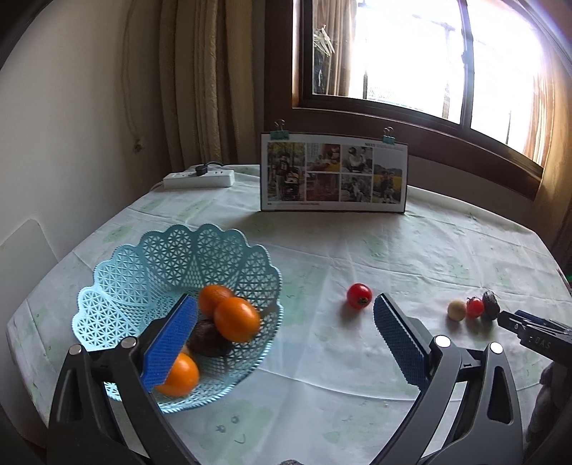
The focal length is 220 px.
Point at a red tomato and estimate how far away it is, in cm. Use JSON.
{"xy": [359, 295], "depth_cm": 21.4}
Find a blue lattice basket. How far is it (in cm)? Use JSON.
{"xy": [150, 272], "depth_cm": 23.4}
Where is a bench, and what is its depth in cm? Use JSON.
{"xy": [358, 365], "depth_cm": 16.8}
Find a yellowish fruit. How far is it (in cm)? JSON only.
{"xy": [457, 309], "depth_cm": 18.8}
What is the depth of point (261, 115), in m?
0.775
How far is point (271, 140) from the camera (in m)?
0.363
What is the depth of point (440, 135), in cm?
58.3
